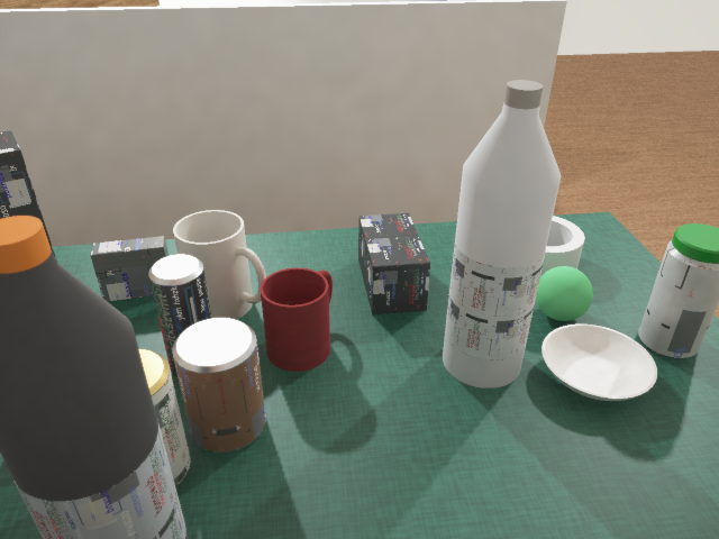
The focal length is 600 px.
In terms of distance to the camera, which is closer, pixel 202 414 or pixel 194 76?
pixel 202 414

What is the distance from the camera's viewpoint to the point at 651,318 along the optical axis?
0.68m

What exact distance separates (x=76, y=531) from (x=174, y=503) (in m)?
0.07

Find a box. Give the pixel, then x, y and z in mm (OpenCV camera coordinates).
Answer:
(393, 264), at (41, -6, 708)

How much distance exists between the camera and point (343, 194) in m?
1.25

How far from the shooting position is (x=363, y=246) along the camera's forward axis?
0.78m

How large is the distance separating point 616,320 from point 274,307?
0.42 metres

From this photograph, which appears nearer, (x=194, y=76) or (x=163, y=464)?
(x=163, y=464)

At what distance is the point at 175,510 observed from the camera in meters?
0.42

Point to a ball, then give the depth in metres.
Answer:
(564,293), 0.695 metres

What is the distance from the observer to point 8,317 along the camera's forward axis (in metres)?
0.30

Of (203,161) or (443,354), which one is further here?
(203,161)

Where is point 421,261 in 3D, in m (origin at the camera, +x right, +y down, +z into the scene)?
(0.075, -0.010, 0.714)

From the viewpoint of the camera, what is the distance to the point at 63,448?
0.32m

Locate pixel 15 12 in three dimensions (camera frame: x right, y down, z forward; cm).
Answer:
(-56.7, -42.2, 98.1)

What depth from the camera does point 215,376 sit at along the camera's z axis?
1.669ft

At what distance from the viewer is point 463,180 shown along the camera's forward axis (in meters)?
0.55

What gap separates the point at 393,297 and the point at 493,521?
298 millimetres

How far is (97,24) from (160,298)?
0.66m

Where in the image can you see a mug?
(221, 259)
